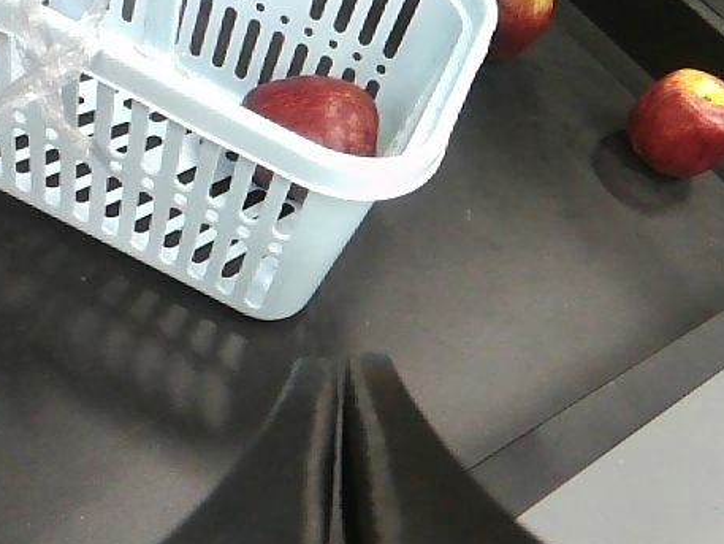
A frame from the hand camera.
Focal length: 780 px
### Measured from the camera, is the point at 647,295 farther than the point at 506,390?
yes

### Measured from the camera, is the point at 111,349 farther than the point at 566,100?
no

### Measured from the camera, is the point at 358,476 farther than the point at 438,141?
no

### depth of the point at 339,383
10.3 inches

### What distance is there between the point at 566,100 and the point at 111,349?
17.1 inches

### Length of the straight line joining the point at 339,383 and the point at 438,141?
4.5 inches

